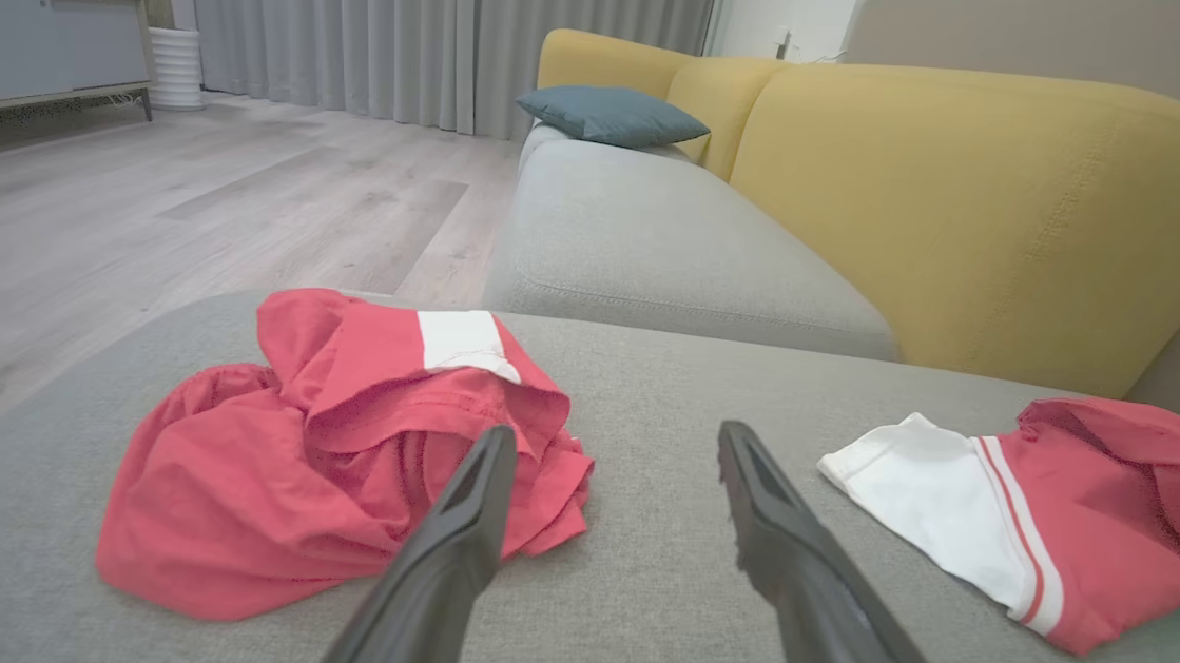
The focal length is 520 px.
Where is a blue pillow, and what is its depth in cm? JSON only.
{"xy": [601, 115], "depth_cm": 152.8}
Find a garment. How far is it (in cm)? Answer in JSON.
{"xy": [292, 457], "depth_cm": 18.8}
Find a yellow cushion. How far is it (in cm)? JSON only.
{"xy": [1023, 205], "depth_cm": 58.9}
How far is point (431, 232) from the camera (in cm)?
163.4
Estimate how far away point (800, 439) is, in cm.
33.1
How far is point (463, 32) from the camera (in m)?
3.050
